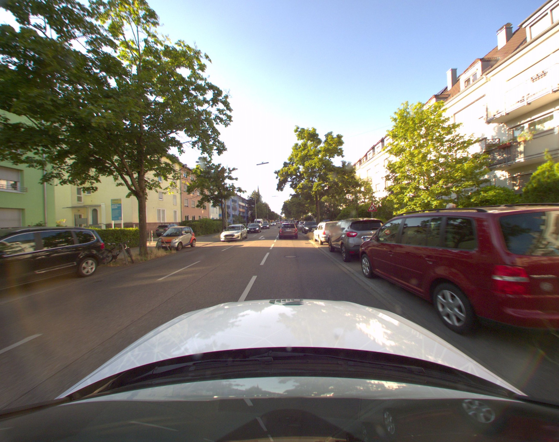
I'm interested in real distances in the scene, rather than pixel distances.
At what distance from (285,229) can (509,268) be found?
15949 mm

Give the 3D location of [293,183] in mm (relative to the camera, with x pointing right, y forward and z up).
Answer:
(952, 19680, 3371)

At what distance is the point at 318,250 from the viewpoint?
11.3 m

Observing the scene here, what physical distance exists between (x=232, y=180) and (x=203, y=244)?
10090 millimetres

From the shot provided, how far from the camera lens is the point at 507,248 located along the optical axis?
92.5 inches

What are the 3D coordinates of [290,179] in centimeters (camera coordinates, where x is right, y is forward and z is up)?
(66, 1961, 373)

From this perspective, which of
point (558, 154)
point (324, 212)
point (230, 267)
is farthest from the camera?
point (324, 212)

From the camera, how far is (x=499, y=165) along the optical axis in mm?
12577

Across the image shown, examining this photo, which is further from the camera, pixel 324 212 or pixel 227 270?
pixel 324 212

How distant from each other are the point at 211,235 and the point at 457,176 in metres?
26.1

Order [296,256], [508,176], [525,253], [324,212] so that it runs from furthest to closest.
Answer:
[324,212] > [508,176] > [296,256] > [525,253]

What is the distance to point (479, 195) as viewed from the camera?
1172 centimetres

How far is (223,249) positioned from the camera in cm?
1319

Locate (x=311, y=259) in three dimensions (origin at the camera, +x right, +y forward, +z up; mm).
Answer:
(1126, 8413, -1575)

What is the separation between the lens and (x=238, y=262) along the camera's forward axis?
8002 mm

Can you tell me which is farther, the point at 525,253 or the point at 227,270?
the point at 227,270

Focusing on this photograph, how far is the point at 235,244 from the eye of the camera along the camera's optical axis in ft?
52.3

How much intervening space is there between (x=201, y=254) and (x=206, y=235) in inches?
701

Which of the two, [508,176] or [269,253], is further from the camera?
[508,176]

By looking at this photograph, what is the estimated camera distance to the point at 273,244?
583 inches

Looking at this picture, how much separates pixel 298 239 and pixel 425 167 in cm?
1036

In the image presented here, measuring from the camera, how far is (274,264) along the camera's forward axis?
7.58 m

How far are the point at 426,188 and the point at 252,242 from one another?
520 inches
